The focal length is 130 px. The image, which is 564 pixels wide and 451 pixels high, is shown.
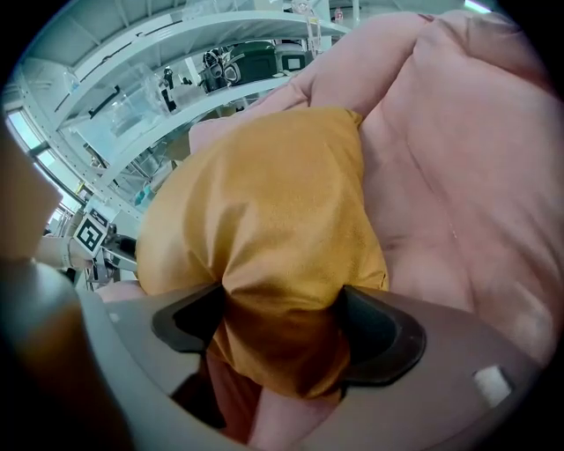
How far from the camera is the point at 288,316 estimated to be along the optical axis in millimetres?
69

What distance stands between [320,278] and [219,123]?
46.6 cm

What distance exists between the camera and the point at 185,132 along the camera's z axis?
23.51 inches

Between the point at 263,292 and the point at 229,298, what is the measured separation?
0.080 ft

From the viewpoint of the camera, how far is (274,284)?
0.072m

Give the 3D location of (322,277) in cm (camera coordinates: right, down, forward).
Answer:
(2.5, 3.5, 7.5)

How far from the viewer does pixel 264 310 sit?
0.071 metres

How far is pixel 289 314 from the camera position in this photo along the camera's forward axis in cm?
6.9

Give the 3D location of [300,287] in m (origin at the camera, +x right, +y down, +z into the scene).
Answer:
(0.011, 0.039, 0.072)

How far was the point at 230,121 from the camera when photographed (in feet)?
1.043

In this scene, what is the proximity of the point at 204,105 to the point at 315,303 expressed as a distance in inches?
32.40

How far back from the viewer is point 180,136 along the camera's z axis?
0.590 m

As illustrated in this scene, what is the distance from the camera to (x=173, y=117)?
0.430 m

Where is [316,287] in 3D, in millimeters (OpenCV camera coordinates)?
(21, 40, 73)

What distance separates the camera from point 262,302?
73mm
